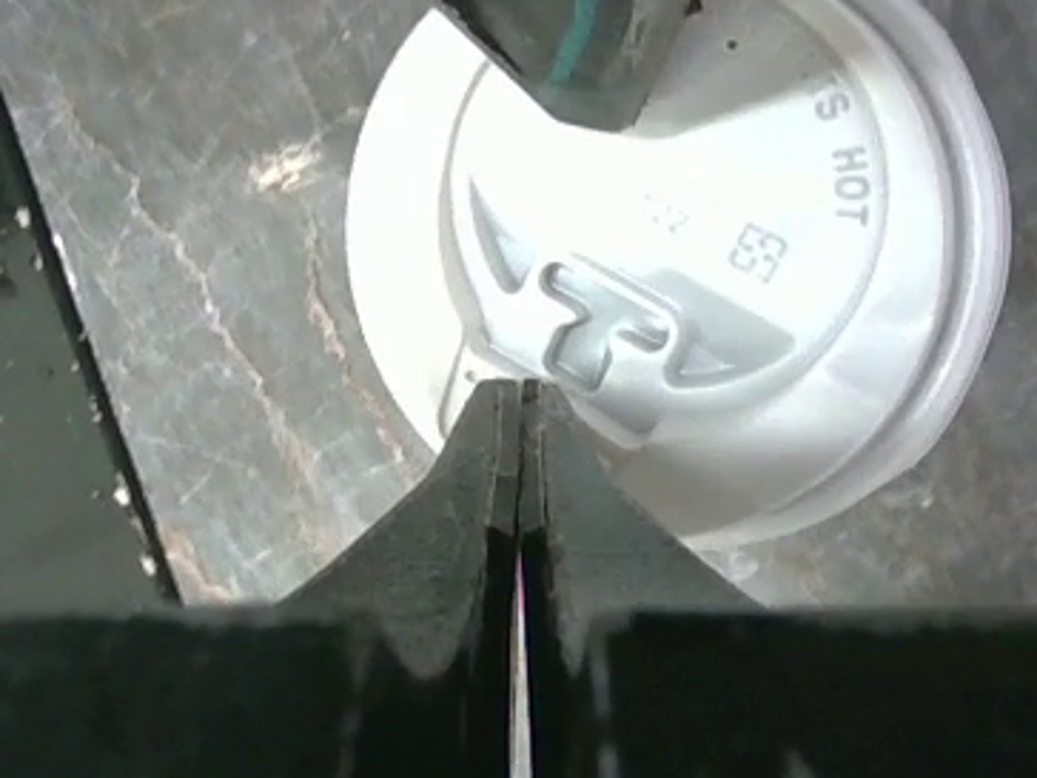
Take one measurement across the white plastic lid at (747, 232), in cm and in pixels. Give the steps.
Real size ~ 8.6 cm
Endpoints: (368, 344), (996, 159)
Size in the image = sqrt((996 - 368)**2 + (344 - 159)**2) = 655 px
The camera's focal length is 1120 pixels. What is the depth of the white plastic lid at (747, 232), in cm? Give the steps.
Depth = focal length * real size / size in the image = 1120 * 8.6 / 655 = 14.7 cm
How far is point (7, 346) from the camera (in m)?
0.288
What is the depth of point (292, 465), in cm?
27.3
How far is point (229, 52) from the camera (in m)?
0.269
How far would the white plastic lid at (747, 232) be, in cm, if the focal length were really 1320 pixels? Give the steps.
Depth = focal length * real size / size in the image = 1320 * 8.6 / 655 = 17.3 cm
